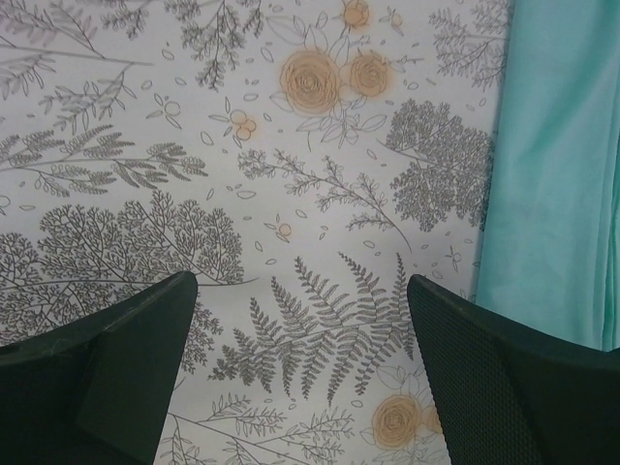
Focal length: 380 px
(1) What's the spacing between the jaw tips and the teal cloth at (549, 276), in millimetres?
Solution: approx. 249mm
